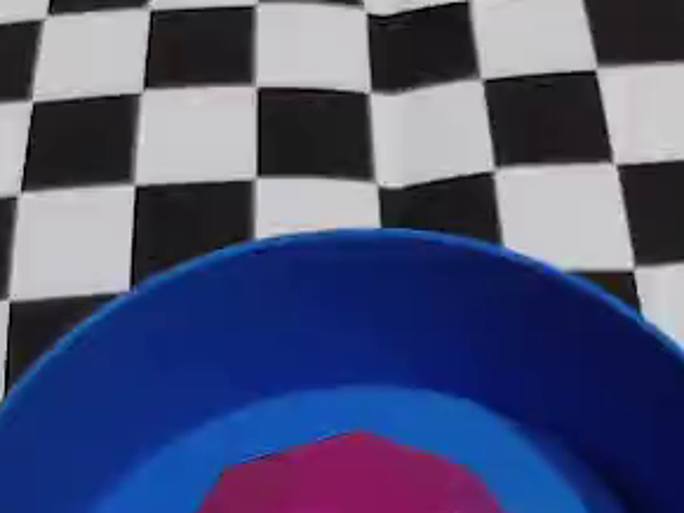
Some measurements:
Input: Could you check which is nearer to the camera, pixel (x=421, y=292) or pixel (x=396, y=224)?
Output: pixel (x=421, y=292)
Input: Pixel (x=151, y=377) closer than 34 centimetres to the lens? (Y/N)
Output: Y
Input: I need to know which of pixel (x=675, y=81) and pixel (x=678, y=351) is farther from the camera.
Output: pixel (x=675, y=81)
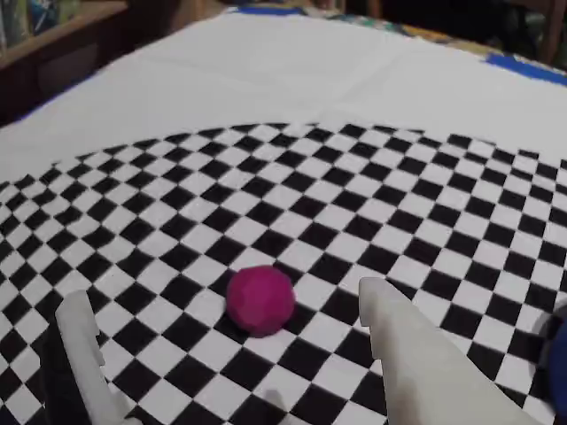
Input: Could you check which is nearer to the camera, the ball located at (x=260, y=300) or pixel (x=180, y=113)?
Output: the ball located at (x=260, y=300)
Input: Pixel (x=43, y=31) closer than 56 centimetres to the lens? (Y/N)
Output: N
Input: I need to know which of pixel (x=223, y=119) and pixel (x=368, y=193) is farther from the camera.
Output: pixel (x=223, y=119)
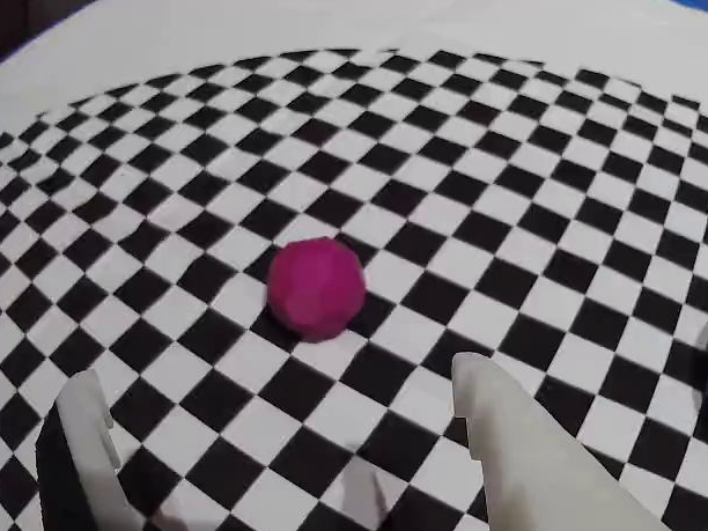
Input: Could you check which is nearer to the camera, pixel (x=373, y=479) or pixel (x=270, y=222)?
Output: pixel (x=373, y=479)
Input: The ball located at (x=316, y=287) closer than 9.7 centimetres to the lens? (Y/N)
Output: N
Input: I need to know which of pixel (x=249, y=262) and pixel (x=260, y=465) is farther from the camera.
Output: pixel (x=249, y=262)
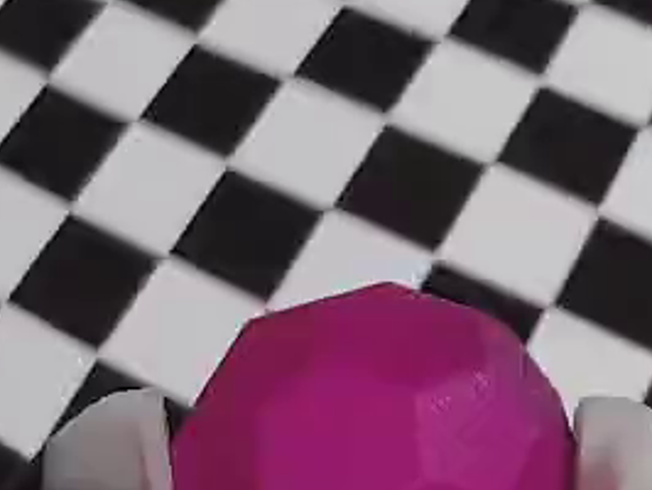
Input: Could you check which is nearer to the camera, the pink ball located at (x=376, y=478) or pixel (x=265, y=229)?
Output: the pink ball located at (x=376, y=478)
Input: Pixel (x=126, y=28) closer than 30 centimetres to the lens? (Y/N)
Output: Y
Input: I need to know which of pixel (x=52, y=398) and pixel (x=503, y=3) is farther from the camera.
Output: pixel (x=503, y=3)
